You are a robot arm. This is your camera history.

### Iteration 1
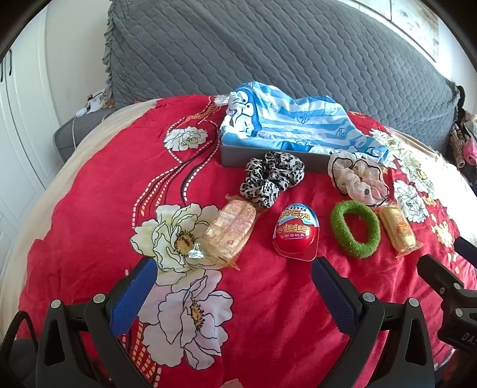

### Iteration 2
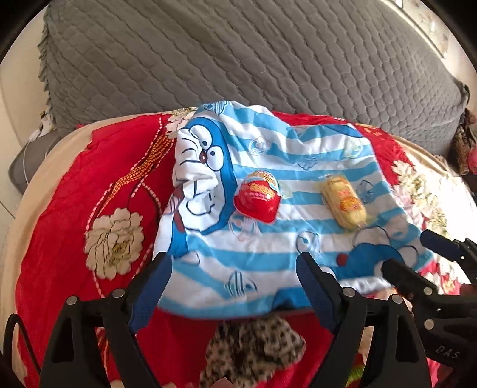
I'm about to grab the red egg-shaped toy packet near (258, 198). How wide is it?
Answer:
About 4.8 cm
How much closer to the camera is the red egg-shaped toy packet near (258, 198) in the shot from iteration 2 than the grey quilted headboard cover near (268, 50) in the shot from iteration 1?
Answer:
29.7 cm
